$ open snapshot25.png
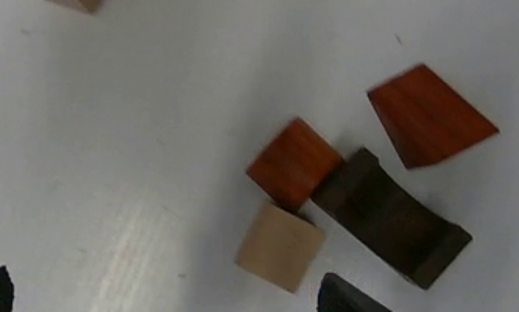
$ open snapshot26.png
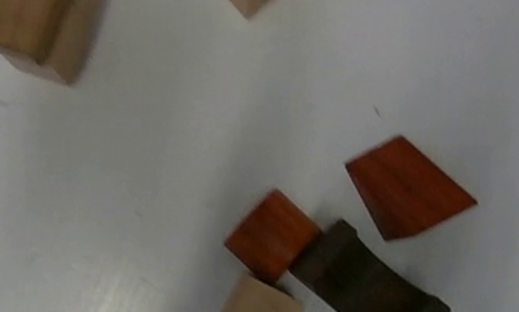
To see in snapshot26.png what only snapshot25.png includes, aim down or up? down
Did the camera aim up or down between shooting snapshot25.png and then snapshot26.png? up
